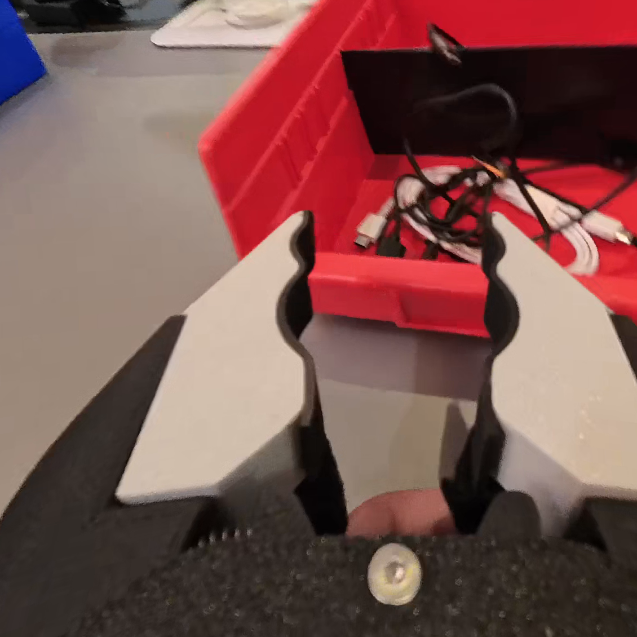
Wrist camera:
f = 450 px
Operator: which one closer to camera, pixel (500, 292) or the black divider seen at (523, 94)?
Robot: Pixel (500, 292)
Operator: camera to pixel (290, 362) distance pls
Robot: Approx. 8.5 centimeters
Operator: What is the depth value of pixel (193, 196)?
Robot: Approx. 32.9 centimeters
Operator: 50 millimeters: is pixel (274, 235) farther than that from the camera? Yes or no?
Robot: Yes
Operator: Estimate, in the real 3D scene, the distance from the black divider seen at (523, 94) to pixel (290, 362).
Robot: Approx. 23.3 centimeters
